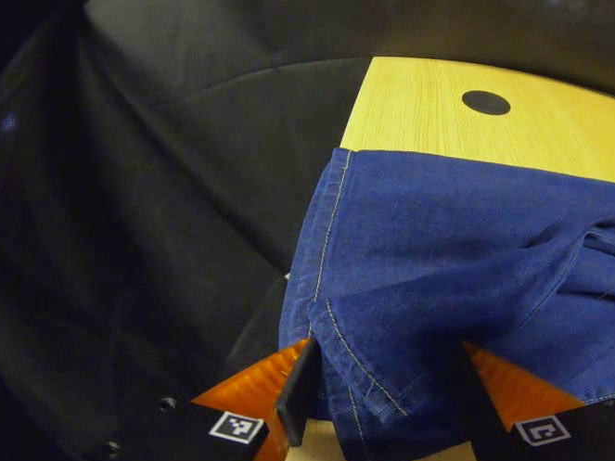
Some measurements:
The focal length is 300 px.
> Out of the spot at pixel (264, 25) and the spot at pixel (532, 125), which is closer in?
The spot at pixel (532, 125)
> Give me the range from the camera to the spot at pixel (201, 47). Roughly is fine.
330 mm
> Between the spot at pixel (266, 61) and the spot at pixel (419, 55), which is nearer the lens?
The spot at pixel (419, 55)
> I'd like the distance from the camera to the spot at pixel (593, 94). Roughly is fine.
215 mm
> Q: distance between the spot at pixel (266, 61) and the spot at pixel (593, 94)? Roughly is fine.
459 mm
